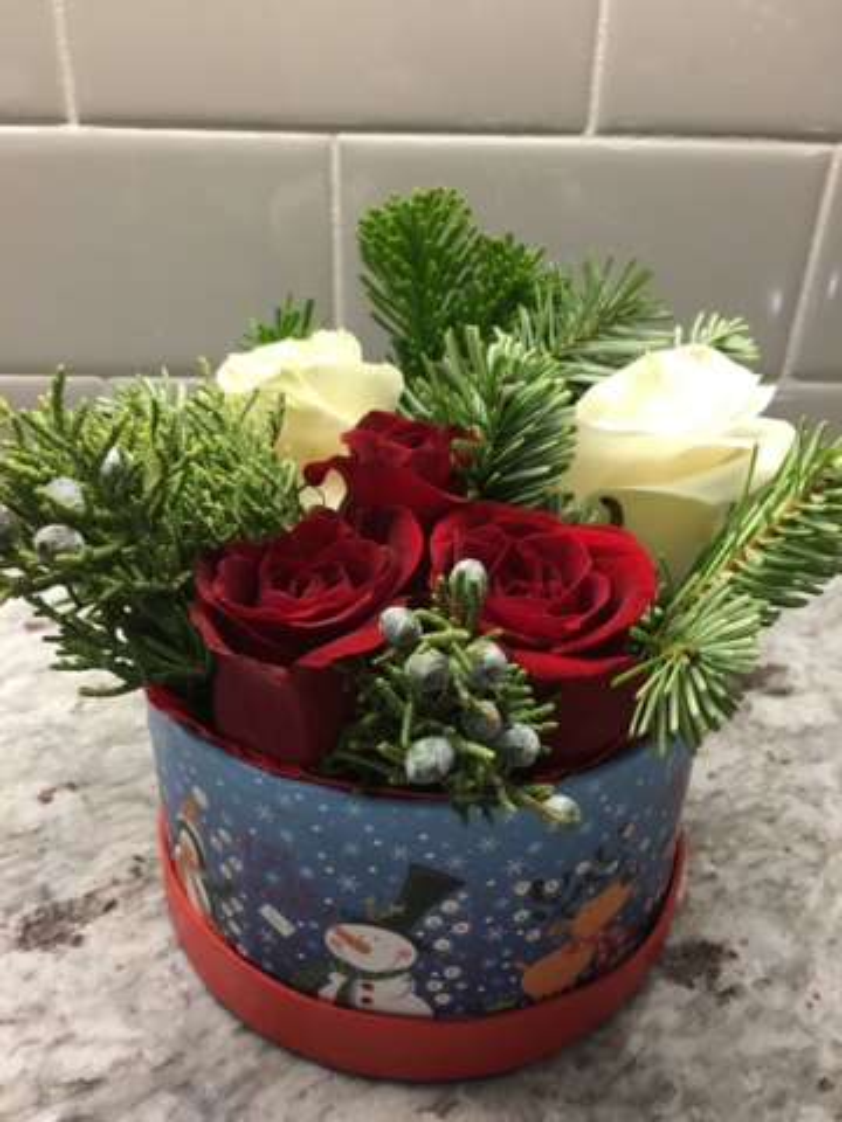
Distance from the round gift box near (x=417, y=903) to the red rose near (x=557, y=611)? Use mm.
approx. 89 millimetres
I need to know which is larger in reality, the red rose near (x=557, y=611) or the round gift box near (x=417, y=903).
the round gift box
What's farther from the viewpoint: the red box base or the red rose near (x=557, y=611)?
the red box base
